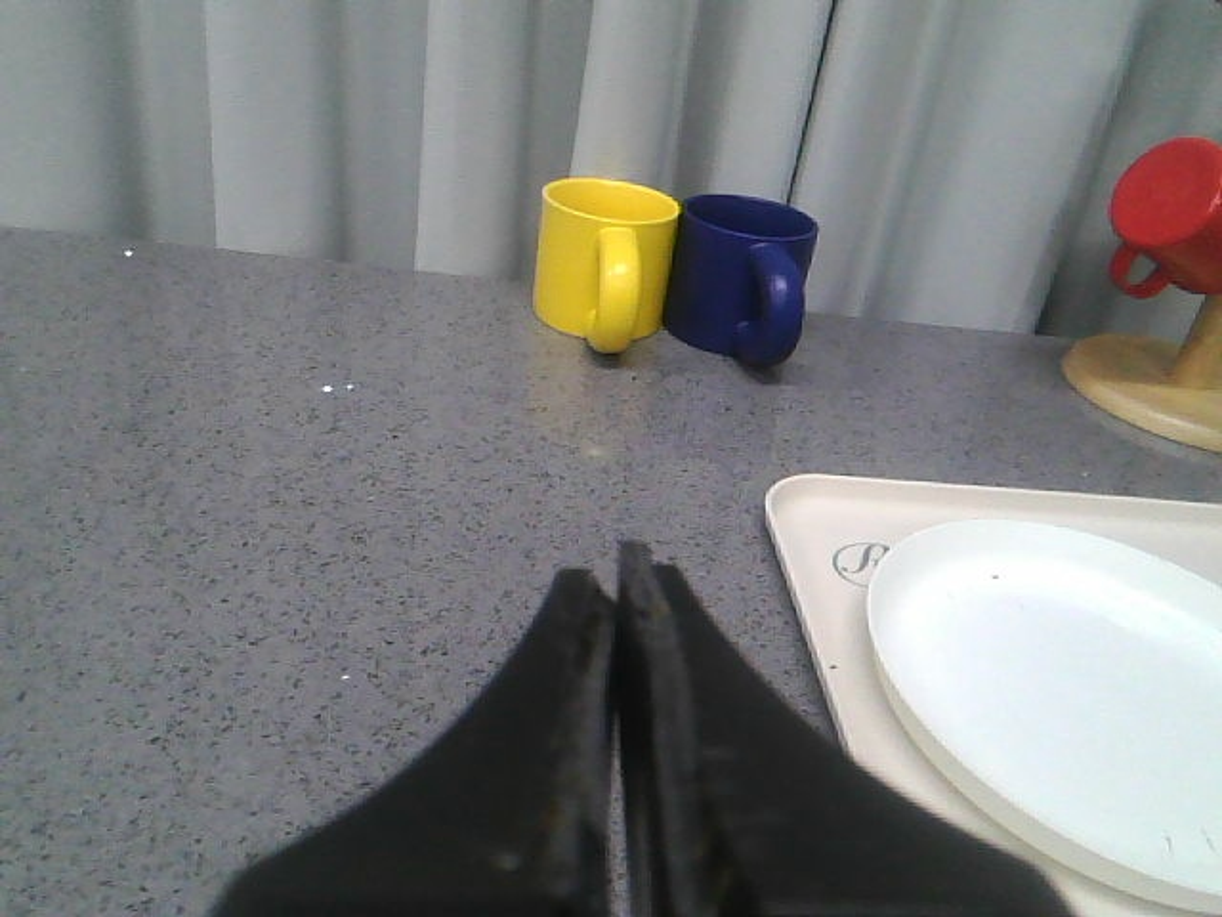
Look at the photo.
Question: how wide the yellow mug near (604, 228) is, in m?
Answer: around 0.084 meters

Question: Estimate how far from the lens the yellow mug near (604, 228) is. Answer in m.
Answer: around 0.559 meters

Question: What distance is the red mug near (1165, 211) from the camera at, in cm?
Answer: around 52.3 centimeters

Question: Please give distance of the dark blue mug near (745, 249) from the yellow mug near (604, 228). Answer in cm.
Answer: around 8.6 centimeters

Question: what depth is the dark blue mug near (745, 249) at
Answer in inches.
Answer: around 22.2 inches

